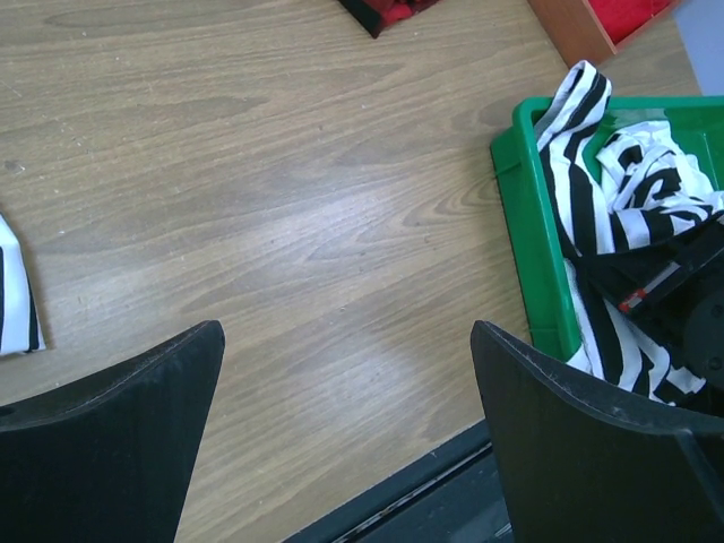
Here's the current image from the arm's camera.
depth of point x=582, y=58 46.7 centimetres
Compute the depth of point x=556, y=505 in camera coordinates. 8.7 centimetres
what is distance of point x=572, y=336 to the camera 36.2 centimetres
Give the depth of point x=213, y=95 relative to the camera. 33.4 centimetres
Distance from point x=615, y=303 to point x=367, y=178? 22.5 centimetres
